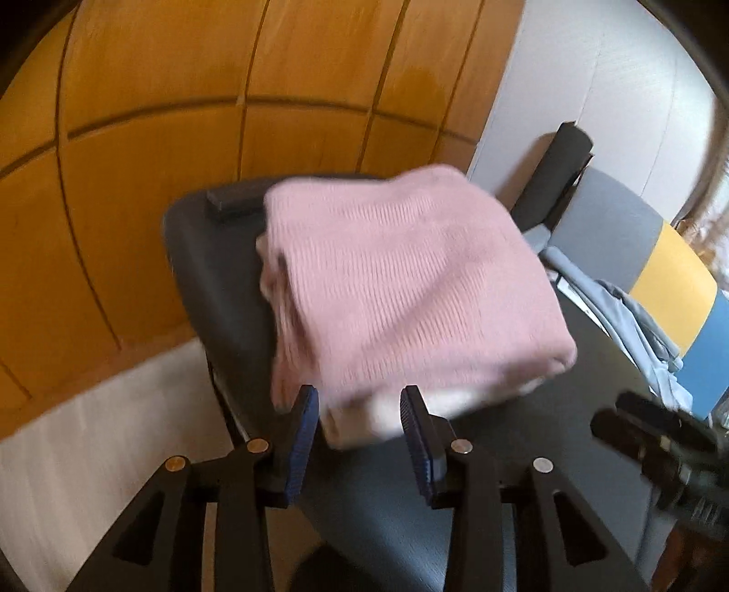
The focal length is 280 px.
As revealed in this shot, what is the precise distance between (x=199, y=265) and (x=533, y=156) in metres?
1.356

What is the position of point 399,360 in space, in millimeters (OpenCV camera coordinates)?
(20, 21, 137)

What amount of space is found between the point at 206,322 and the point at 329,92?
0.606 m

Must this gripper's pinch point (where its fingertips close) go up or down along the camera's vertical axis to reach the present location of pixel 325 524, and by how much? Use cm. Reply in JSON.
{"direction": "down", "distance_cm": 9.8}

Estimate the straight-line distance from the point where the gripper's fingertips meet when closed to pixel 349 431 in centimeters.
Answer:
2.5

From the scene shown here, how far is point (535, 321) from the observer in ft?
0.584

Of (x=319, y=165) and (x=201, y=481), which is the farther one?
(x=319, y=165)

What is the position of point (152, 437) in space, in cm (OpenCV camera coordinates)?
(-54.6, 31.6, 54.2)

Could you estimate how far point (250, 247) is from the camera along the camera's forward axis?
30.6 centimetres

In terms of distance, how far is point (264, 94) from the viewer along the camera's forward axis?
416mm

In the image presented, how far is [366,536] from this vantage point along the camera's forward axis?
0.135 m

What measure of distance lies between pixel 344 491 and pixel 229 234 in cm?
31.2

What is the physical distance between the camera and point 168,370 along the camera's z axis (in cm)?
69.2

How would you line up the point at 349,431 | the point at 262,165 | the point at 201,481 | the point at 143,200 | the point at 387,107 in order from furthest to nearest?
the point at 387,107 → the point at 262,165 → the point at 143,200 → the point at 349,431 → the point at 201,481

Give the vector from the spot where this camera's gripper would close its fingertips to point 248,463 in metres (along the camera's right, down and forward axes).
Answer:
(-0.030, 0.004, -0.066)

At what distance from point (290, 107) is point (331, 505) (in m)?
0.681

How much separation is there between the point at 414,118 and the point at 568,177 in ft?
2.057

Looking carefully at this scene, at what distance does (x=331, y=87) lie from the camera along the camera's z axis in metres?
0.494

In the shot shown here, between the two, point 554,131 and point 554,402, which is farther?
point 554,131

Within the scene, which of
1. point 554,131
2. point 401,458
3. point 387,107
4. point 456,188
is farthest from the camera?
point 554,131

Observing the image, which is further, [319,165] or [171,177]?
[319,165]

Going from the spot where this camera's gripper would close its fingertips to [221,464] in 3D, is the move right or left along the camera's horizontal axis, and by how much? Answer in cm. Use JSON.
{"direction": "left", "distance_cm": 4.0}

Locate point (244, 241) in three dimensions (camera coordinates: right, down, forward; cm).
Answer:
(-13.9, -9.3, 31.2)

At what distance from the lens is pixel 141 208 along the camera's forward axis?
413 millimetres

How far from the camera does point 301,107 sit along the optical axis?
492 millimetres

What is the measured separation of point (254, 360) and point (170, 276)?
55.4 centimetres

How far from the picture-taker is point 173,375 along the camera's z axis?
68.7 centimetres
